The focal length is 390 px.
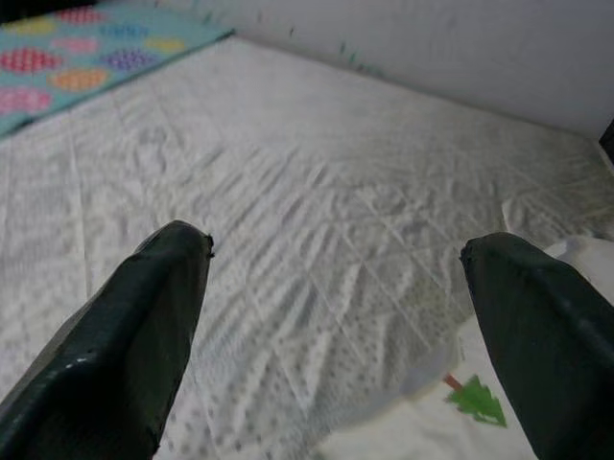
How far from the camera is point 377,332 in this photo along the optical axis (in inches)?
20.13

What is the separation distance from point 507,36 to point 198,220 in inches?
38.36

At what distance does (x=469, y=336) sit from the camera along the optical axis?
39.2 cm

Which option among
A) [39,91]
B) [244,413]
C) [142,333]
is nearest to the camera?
[142,333]

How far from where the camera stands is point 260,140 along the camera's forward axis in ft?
2.702

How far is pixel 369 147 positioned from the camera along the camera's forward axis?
870 millimetres

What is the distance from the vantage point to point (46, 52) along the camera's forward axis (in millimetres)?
991

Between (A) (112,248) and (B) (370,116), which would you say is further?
(B) (370,116)

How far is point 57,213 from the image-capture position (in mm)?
589

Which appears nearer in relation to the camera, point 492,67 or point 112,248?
point 112,248

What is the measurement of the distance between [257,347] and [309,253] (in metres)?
0.178

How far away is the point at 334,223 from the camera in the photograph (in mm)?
659

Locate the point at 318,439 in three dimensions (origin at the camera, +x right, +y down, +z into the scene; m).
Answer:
(0.011, 0.218, 0.402)

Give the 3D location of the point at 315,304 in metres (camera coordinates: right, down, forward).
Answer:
(0.011, 0.103, 0.529)

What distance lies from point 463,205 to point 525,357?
73.3 centimetres

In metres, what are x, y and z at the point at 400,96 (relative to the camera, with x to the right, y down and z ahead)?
(0.266, -0.376, 1.110)

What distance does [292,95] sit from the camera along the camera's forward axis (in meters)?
1.009

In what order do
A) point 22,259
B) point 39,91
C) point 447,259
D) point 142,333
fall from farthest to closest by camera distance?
point 39,91 → point 447,259 → point 22,259 → point 142,333

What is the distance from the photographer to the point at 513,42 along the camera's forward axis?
104.7 centimetres

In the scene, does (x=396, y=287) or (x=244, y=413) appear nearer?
(x=244, y=413)

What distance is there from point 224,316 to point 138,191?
294mm

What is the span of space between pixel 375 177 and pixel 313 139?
173 mm

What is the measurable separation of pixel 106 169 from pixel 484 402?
66.4 centimetres
